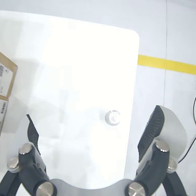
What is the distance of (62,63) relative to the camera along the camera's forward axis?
1.304 feet

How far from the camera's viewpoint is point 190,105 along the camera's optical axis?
1.139 metres

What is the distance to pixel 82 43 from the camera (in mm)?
413

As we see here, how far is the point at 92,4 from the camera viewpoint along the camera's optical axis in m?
1.191

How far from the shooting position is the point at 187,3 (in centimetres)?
133.4

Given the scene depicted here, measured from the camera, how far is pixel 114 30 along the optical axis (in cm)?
43.0

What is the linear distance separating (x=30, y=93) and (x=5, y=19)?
0.274 m

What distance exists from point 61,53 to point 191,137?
1.286 metres

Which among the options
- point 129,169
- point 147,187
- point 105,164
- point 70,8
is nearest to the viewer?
point 147,187

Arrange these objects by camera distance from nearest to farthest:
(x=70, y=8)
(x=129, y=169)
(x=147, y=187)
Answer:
(x=147, y=187)
(x=129, y=169)
(x=70, y=8)

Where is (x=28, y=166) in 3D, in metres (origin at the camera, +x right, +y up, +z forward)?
(-0.040, -0.040, 0.068)

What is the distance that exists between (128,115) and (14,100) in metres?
0.354

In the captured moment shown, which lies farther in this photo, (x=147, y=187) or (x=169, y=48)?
(x=169, y=48)

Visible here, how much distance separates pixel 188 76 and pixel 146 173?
4.704 feet

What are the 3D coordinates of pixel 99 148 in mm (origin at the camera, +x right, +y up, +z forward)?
(4, -157, 370)

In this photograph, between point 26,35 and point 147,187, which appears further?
point 26,35

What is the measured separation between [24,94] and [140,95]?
933 mm

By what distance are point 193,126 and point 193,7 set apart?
4.397 ft

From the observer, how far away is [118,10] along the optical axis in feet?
3.983

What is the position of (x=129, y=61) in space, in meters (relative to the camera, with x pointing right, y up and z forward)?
(0.107, 0.118, 0.418)

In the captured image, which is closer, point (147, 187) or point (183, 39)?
point (147, 187)

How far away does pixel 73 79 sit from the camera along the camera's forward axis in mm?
394

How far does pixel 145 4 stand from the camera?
1.262 metres
